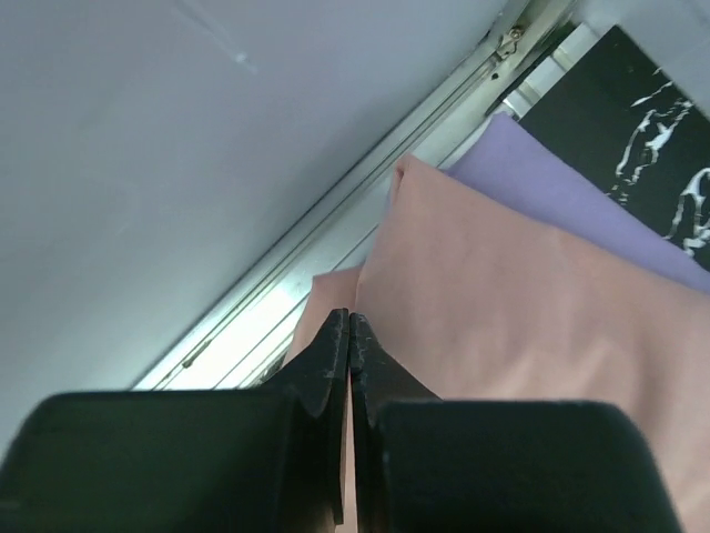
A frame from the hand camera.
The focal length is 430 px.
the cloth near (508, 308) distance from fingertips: 6.4cm.
